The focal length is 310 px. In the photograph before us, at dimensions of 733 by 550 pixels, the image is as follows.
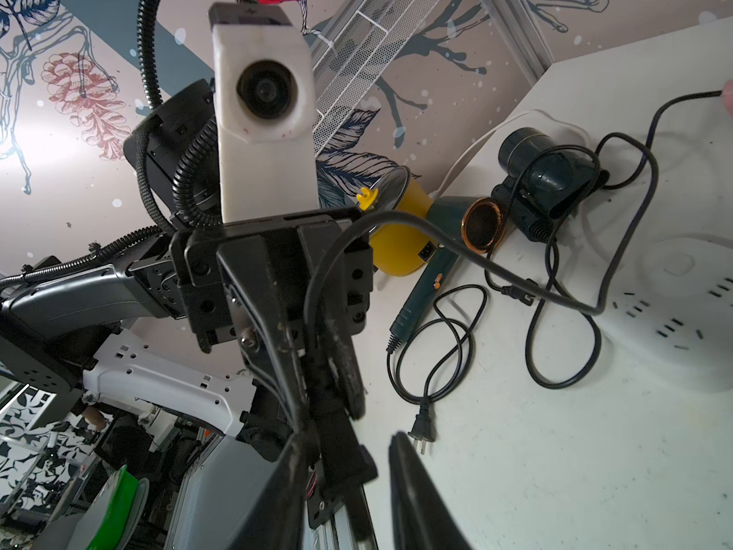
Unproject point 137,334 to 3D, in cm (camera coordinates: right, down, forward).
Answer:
(-31.3, 7.6, 40.1)

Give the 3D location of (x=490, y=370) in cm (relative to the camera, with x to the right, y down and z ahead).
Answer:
(14.2, 10.2, 36.9)

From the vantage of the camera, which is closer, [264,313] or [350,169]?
[264,313]

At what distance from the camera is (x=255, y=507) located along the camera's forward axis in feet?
0.216

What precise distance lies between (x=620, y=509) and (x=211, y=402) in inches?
16.15

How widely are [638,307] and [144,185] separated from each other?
39.0 cm

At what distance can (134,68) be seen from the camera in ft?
1.652

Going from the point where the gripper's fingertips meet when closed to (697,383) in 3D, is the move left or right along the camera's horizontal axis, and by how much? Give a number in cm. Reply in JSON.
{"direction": "right", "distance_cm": 23.2}

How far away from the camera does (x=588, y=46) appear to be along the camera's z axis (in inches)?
23.03

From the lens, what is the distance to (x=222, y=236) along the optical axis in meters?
0.136

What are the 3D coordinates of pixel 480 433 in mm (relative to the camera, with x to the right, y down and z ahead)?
(119, 156, 337)

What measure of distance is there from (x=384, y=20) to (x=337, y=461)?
648mm

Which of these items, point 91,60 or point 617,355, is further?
point 91,60

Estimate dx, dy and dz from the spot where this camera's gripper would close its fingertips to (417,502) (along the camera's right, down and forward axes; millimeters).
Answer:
(17, -4, -27)

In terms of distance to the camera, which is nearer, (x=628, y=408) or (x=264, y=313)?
(x=264, y=313)

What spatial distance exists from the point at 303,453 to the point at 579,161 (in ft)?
1.435

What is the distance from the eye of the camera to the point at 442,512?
6.6 centimetres

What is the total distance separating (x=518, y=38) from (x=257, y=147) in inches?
29.23

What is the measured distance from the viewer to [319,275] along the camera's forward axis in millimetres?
121

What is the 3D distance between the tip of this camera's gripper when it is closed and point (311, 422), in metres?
0.014

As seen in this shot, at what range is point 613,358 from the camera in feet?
0.953

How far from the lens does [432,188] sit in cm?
73.6

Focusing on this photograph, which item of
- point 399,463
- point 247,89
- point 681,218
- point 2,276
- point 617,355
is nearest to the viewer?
point 399,463

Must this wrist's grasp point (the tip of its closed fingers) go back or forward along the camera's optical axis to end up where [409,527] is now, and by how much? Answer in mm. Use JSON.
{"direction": "back", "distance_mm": 28}

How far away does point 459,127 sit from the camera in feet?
2.297

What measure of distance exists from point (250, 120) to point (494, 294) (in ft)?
1.263

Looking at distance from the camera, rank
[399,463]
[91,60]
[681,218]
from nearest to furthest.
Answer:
[399,463] → [681,218] → [91,60]
